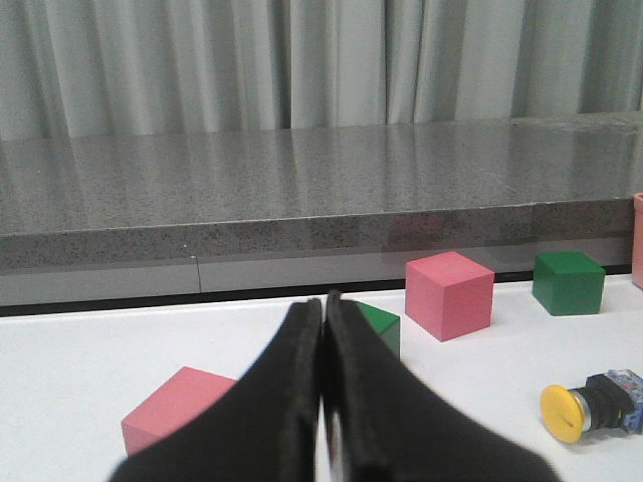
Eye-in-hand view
Looking at this photo, what's the depth of point (x=526, y=227)? Reply in plain English.
Answer: The camera is 21.3 inches from point (x=526, y=227).
Tell me how far into the scene point (x=362, y=382) sits, measured from the camera. Reply in plain English.
Answer: That's 3.0 inches.
What distance is point (x=420, y=79) from the camera at? Reply in plain English.
Answer: It's about 42.3 inches away.
